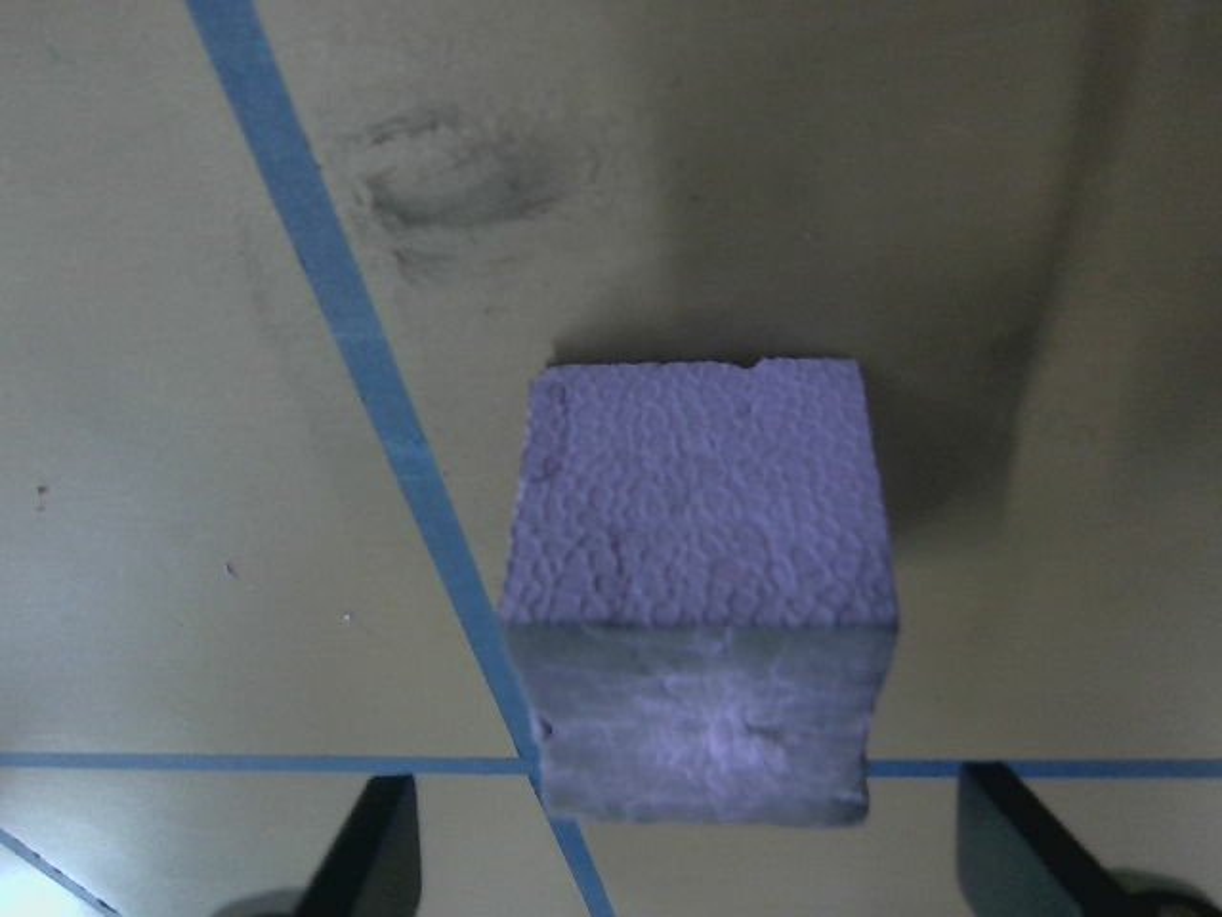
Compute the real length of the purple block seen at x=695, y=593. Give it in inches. 3.3 inches
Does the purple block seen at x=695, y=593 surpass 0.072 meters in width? No
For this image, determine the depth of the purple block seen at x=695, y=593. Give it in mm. 126 millimeters
